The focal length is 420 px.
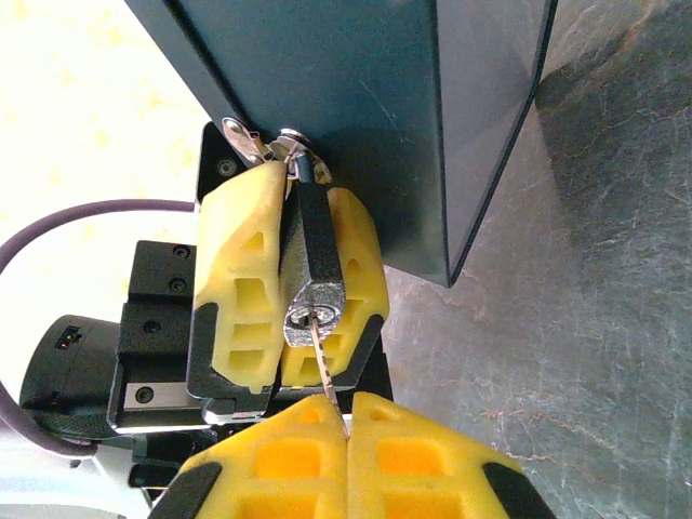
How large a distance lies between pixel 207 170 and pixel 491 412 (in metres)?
0.17

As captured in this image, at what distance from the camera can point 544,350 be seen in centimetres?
17.1

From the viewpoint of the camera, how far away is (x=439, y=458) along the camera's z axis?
0.07 metres

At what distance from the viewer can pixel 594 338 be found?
147 millimetres

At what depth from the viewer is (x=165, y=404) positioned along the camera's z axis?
14.6 centimetres

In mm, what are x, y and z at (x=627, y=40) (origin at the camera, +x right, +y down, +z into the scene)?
(106, -82, 160)

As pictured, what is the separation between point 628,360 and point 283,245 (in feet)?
0.37

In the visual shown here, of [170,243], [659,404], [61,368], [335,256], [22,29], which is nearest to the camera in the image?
[335,256]

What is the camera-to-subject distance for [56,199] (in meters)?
0.62

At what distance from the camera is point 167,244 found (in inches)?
6.54

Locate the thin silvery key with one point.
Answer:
[328, 374]

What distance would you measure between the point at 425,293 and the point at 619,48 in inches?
7.47

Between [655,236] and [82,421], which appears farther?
[82,421]

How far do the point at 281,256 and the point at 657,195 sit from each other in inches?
4.72

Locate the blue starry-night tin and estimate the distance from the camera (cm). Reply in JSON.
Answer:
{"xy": [369, 97], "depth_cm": 8.6}

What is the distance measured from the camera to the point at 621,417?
130 millimetres

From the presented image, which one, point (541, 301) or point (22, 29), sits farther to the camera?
point (22, 29)

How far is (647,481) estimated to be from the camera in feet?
0.39

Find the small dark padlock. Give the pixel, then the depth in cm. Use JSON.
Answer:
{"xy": [313, 243], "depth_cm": 8.9}

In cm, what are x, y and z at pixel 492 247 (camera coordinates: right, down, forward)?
(7.7, -0.5, 22.9)
